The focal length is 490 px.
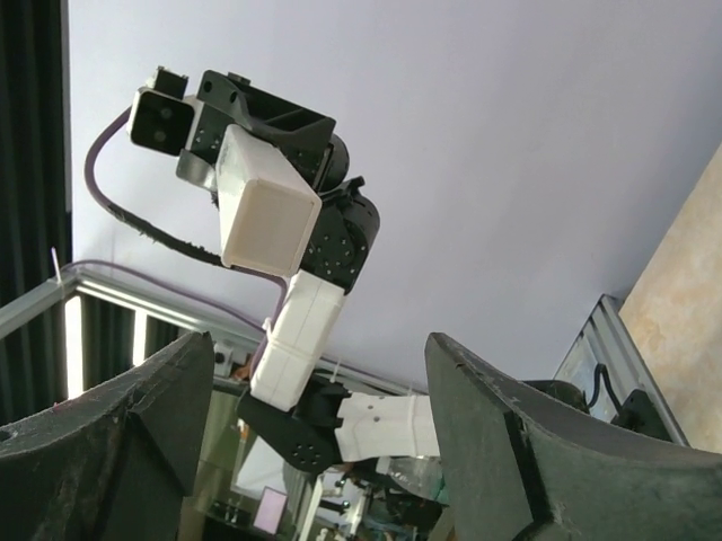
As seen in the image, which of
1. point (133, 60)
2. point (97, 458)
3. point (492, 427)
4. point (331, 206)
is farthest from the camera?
point (133, 60)

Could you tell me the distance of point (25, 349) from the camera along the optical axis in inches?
106.59

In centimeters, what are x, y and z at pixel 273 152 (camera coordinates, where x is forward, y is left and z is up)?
(21.1, 3.8, 5.1)

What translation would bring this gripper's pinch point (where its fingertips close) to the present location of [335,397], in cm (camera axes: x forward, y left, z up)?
(41.4, 1.6, -12.5)

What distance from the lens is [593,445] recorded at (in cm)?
6.9

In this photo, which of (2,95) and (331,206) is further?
(2,95)

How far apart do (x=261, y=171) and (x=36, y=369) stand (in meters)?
3.34

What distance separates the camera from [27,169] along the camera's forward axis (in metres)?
2.36

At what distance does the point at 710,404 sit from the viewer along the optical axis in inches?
18.74

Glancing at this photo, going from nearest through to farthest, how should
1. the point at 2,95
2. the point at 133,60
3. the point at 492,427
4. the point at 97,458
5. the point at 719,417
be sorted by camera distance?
the point at 97,458
the point at 492,427
the point at 719,417
the point at 133,60
the point at 2,95

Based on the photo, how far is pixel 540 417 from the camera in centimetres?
8.5

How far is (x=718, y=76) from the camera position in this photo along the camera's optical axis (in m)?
0.62

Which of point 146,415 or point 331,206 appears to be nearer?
point 146,415

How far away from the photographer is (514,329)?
2.685ft

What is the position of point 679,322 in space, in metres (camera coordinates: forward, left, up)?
(0.561, -0.354, -0.058)

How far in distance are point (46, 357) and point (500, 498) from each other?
3.46m

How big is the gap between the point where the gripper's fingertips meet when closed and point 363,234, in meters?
0.28

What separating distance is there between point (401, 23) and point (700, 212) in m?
0.43

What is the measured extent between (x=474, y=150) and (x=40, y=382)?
315.1 cm

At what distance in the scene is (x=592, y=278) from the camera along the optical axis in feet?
2.48

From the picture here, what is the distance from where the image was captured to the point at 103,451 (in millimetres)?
72

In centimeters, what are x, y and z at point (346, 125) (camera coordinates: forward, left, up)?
(72.4, 2.2, 21.5)

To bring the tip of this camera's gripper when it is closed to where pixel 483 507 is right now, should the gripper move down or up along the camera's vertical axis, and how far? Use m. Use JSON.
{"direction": "down", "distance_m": 0.025}

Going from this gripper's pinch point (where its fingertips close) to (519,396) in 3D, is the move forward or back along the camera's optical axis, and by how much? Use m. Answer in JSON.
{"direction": "back", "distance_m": 0.053}

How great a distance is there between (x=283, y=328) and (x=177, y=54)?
0.49 meters

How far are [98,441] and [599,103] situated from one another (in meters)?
0.72

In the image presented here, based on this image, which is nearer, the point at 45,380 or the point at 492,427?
the point at 492,427
